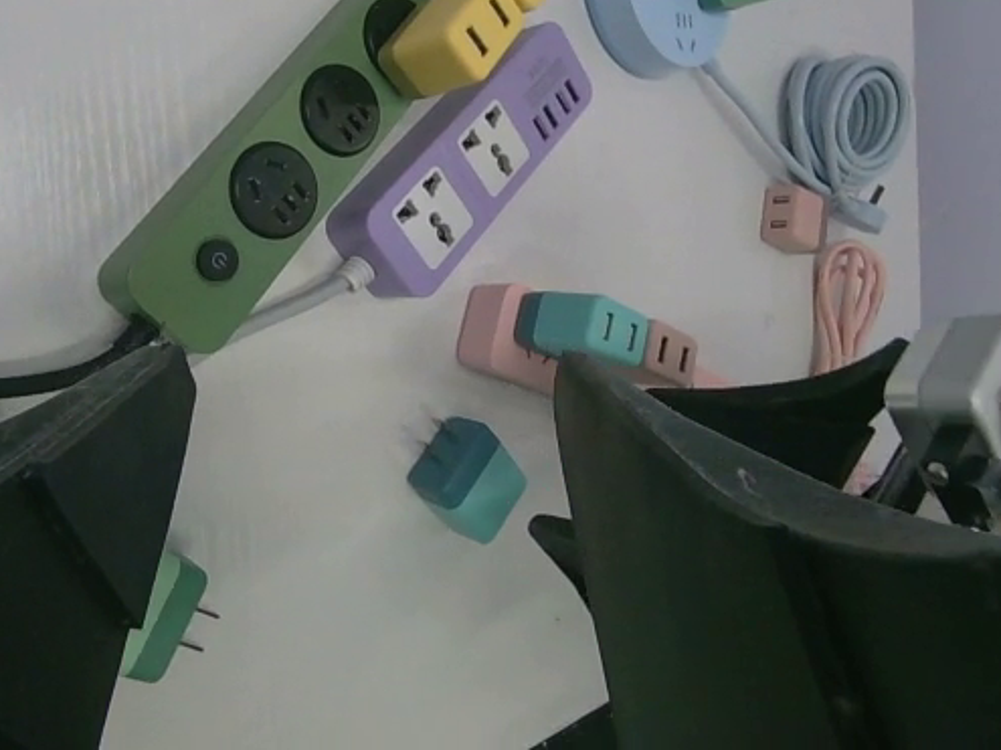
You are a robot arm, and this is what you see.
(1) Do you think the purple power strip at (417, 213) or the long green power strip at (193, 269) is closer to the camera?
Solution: The long green power strip, by the look of it.
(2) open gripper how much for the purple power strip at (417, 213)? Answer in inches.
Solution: My estimate is 2.1 in.
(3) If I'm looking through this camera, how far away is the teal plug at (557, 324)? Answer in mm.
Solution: I'd say 354 mm.
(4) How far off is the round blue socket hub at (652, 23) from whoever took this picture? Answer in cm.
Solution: Depth: 43.6 cm.
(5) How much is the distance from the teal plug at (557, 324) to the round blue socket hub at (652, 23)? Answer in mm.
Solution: Looks like 194 mm.
